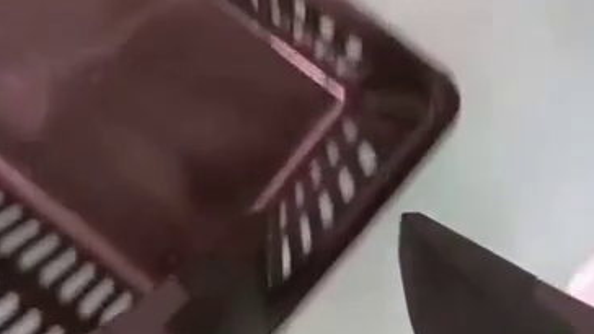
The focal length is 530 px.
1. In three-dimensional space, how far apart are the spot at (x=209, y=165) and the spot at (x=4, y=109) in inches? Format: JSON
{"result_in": 2.5}
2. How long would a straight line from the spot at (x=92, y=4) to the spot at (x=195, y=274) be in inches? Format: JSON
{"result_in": 4.1}
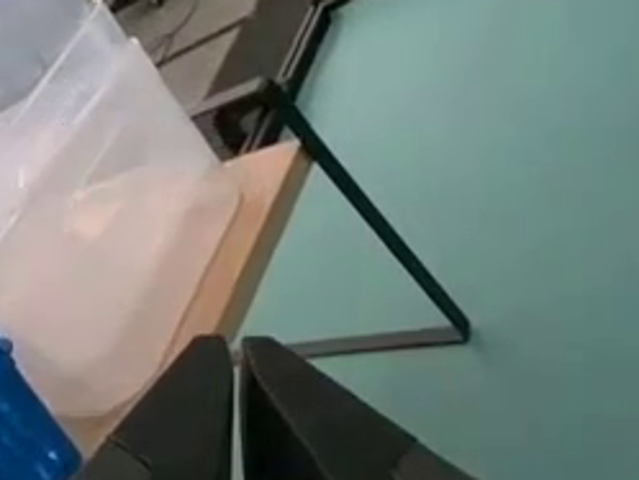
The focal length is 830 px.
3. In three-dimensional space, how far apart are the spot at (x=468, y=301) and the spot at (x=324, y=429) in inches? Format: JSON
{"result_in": 16.2}
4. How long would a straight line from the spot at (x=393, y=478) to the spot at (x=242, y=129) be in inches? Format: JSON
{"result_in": 28.0}
